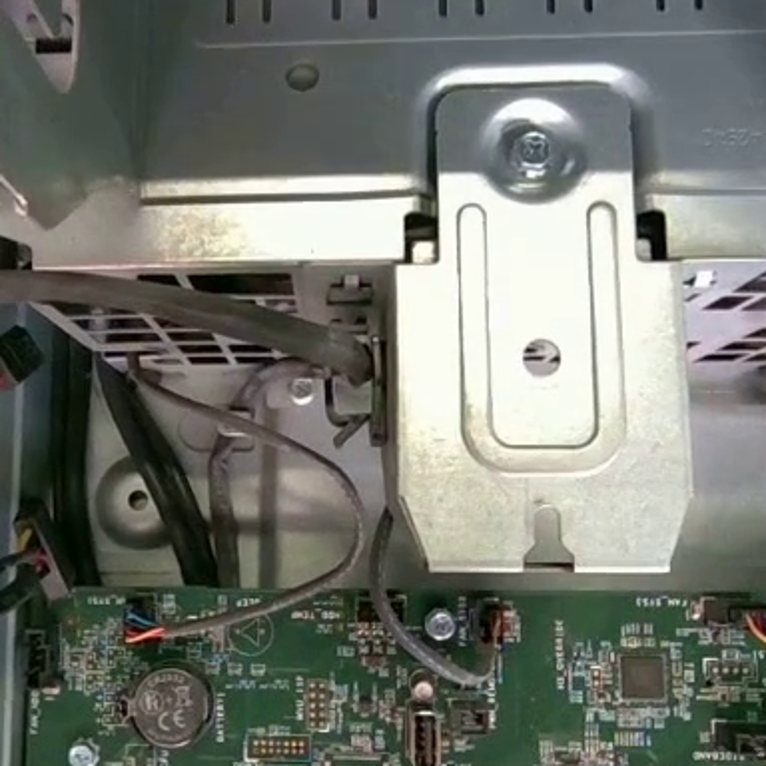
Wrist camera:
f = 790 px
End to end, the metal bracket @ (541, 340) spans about 7 centimetres.
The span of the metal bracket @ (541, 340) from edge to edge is 4 centimetres.
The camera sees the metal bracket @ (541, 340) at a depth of 13 centimetres.
